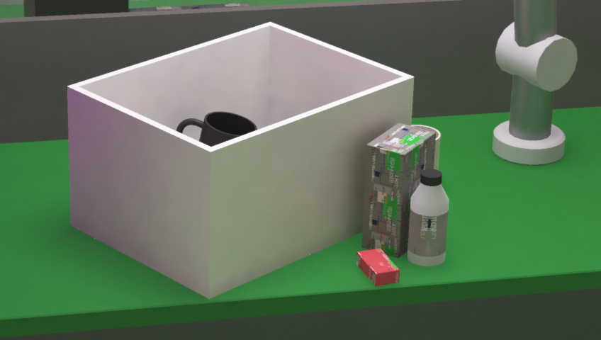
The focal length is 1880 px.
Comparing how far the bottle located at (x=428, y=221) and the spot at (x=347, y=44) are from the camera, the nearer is the bottle located at (x=428, y=221).
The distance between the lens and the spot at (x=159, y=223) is 8.5 feet.
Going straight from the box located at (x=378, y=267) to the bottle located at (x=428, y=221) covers 0.3 feet.
